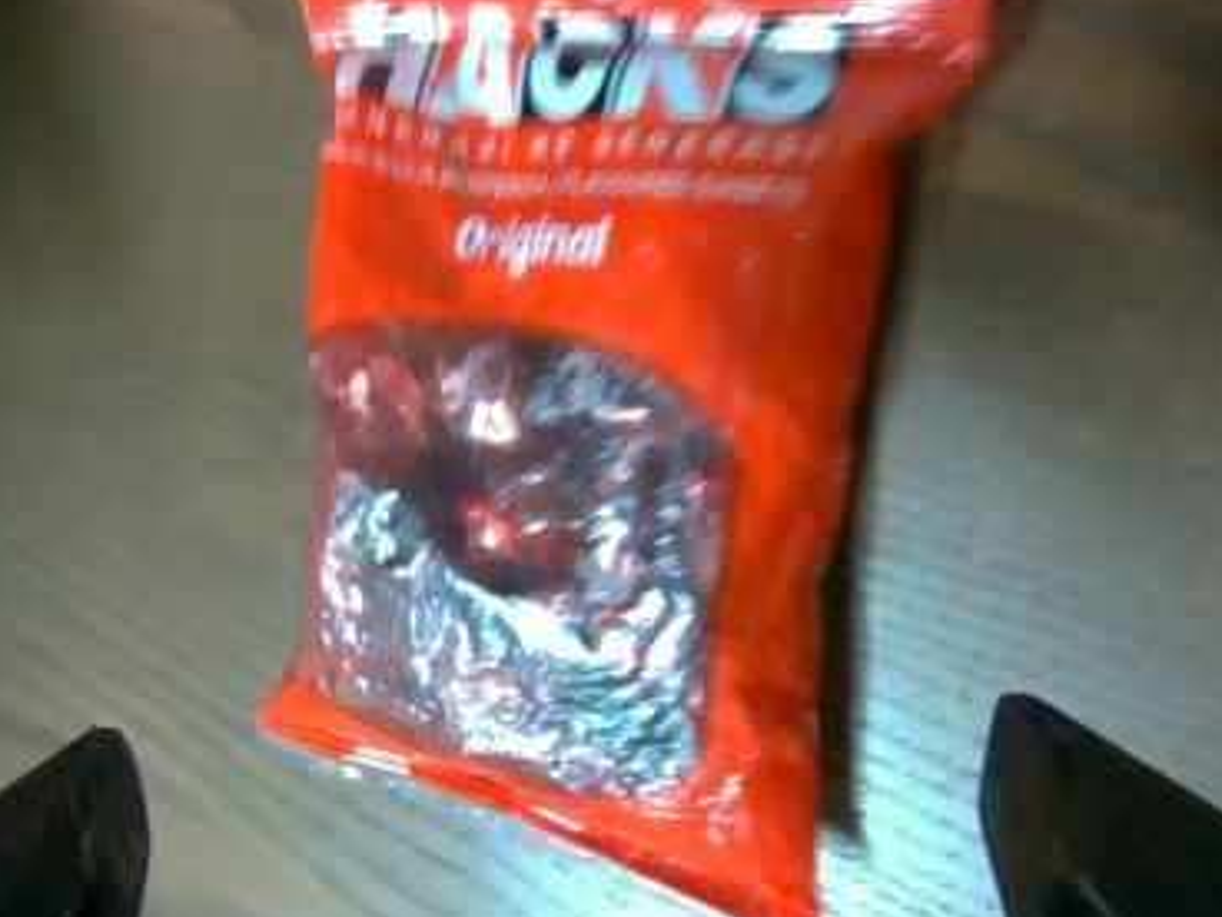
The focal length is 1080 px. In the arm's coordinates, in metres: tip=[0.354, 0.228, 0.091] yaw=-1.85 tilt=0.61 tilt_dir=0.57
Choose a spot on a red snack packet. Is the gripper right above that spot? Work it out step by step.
Red snack packet: pixel (639, 38)
Spot straight below the gripper: (777, 631)
Gap right in the picture ≈ -0.021 m
Gap up in the picture ≈ 0.090 m
Picture right, in the arm's axes = (cos(yaw), sin(yaw)) = (cos(-1.85), sin(-1.85)) = (-0.276, -0.961)
Picture up, in the arm's axes = (-sin(yaw), cos(yaw)) = (0.961, -0.276)
Move = gap right · picture right + gap up · picture up = -0.021 · (-0.276, -0.961) + 0.090 · (0.961, -0.276) = (0.092, -0.005) m
Goal = tip + move = (0.354, 0.228) + (0.092, -0.005) = (0.446, 0.223) m
Length of the move = √(0.092² + (-0.005)²) = 0.092 m
Lined up (within 0.02 m)? 0.092 ≥ 0.02, so no
